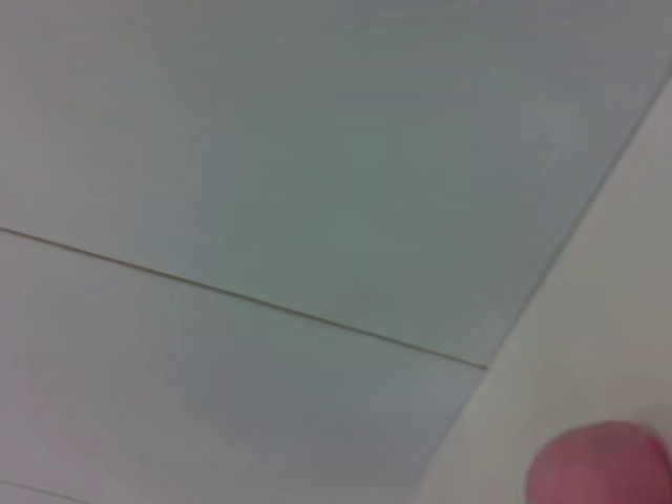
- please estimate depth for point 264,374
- 60.1 centimetres
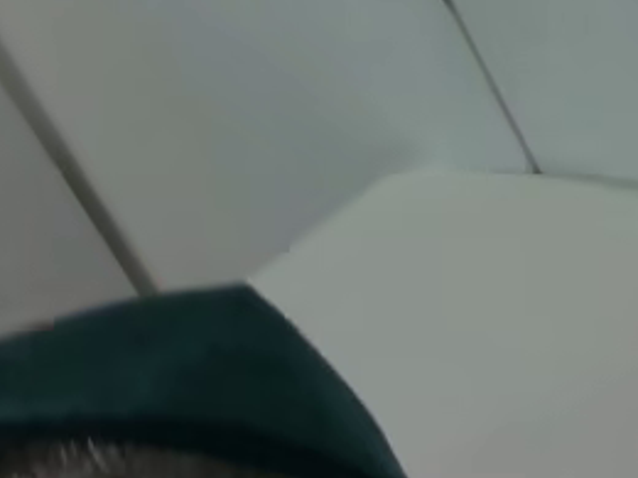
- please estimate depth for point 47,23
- 120.8 centimetres
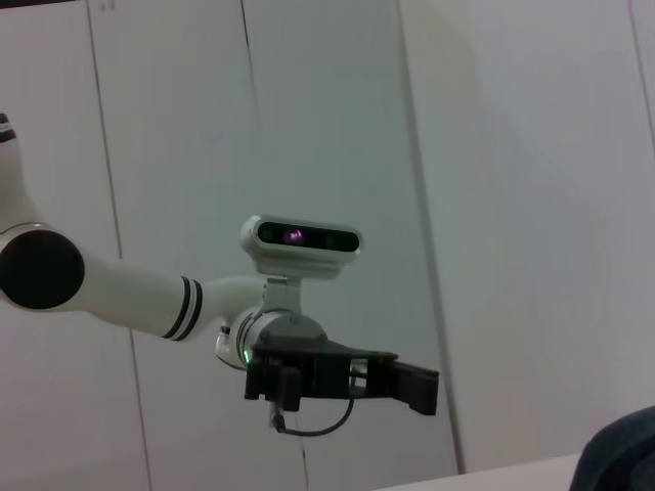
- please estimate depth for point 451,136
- 128.7 centimetres
